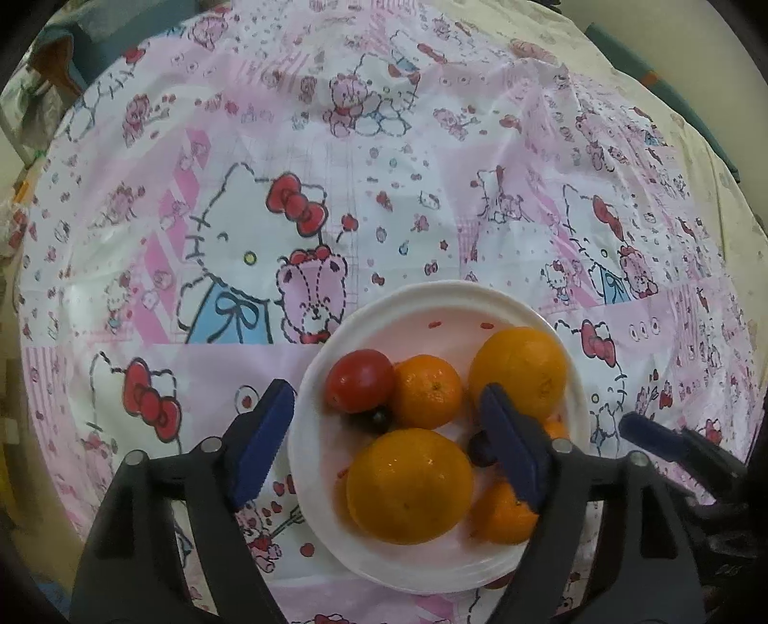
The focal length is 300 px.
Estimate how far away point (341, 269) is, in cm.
18.0
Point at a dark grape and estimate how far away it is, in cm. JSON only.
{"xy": [481, 453], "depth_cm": 15.8}
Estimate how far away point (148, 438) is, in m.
0.11
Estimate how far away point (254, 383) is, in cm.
14.8
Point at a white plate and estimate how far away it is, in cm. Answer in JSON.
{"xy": [438, 317], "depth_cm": 18.5}
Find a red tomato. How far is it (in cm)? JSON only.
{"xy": [361, 382], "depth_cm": 13.8}
